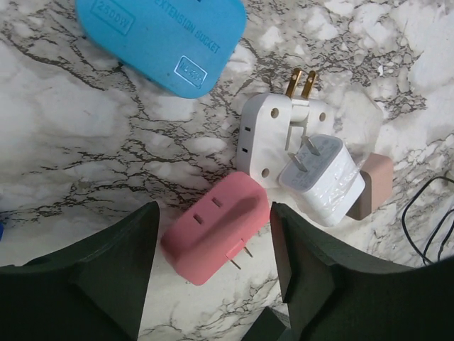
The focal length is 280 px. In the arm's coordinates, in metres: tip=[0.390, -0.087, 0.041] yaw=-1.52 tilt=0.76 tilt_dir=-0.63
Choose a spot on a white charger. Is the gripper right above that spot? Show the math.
White charger: pixel (323, 177)
Going straight down, the gripper lands at: (213, 206)
Offset right in the image ≈ 0.057 m
Offset up in the image ≈ 0.013 m
Image right, in the arm's axes = (cos(yaw), sin(yaw)) = (cos(-1.52), sin(-1.52)) = (0.051, -0.999)
Image up, in the arm's axes = (-sin(yaw), cos(yaw)) = (0.999, 0.051)
Move = offset right * image right + offset up * image up = 0.057 * (0.051, -0.999) + 0.013 * (0.999, 0.051) = (0.016, -0.056) m
Goal = tip + move = (0.390, -0.087) + (0.016, -0.056) = (0.406, -0.143) m
Distance to move = sqrt(0.016^2 + (-0.056)^2) = 0.058 m
Lined up (within 0.02 m)? 0.058 >= 0.02, so no
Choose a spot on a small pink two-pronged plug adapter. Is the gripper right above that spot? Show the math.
Small pink two-pronged plug adapter: pixel (213, 227)
Going straight down, the gripper lands at: (213, 206)
Offset right in the image ≈ -0.002 m
Offset up in the image ≈ -0.011 m
Image right, in the arm's axes = (cos(yaw), sin(yaw)) = (cos(-1.52), sin(-1.52)) = (0.051, -0.999)
Image up, in the arm's axes = (-sin(yaw), cos(yaw)) = (0.999, 0.051)
Move = offset right * image right + offset up * image up = -0.002 * (0.051, -0.999) + (-0.011) * (0.999, 0.051) = (-0.011, 0.001) m
Goal = tip + move = (0.390, -0.087) + (-0.011, 0.001) = (0.379, -0.086) m
Distance to move = sqrt((-0.011)^2 + 0.001^2) = 0.011 m
Lined up (within 0.02 m)? 0.011 < 0.02, so yes
